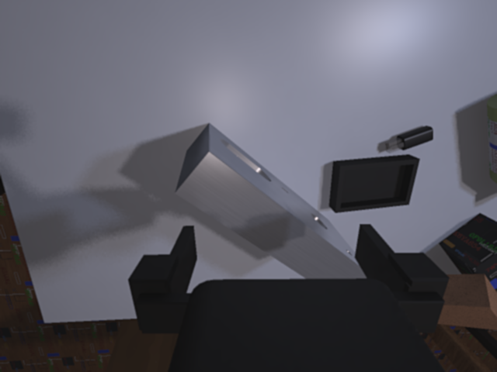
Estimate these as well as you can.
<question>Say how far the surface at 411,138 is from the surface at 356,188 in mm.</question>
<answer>76</answer>
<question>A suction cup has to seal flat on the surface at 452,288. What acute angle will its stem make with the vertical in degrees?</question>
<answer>90</answer>
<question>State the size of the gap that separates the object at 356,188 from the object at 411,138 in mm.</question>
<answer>6</answer>
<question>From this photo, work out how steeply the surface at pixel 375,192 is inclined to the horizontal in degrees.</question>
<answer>0</answer>
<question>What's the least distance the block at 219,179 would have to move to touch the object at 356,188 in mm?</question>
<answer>13</answer>
